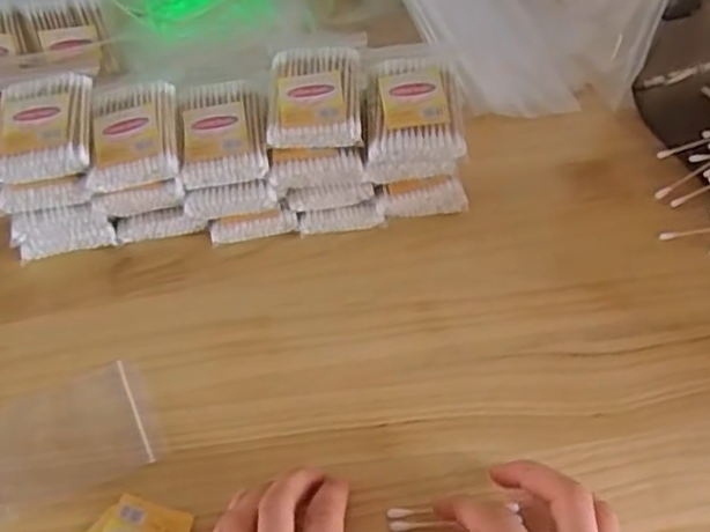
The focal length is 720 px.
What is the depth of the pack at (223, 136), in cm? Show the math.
Edges: (224, 82), (223, 185)
Real span ≈ 6.6 cm
Span in the image = sqrt((224 - 223)^2 + (185 - 82)^2) = 103 px
Distance = focal length * real span / span in the image = 720 * 6.6 / 103 = 46.1 cm
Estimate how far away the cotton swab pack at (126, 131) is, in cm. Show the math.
Edges: (132, 84), (132, 188)
Real span ≈ 6.5 cm
Span in the image = 188 - 84 = 104 px
Distance = focal length * real span / span in the image = 720 * 6.5 / 104 = 45.0 cm
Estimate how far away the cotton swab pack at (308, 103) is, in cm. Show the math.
Edges: (315, 48), (315, 148)
Real span ≈ 6.3 cm
Span in the image = 148 - 48 = 100 px
Distance = focal length * real span / span in the image = 720 * 6.3 / 100 = 45.4 cm
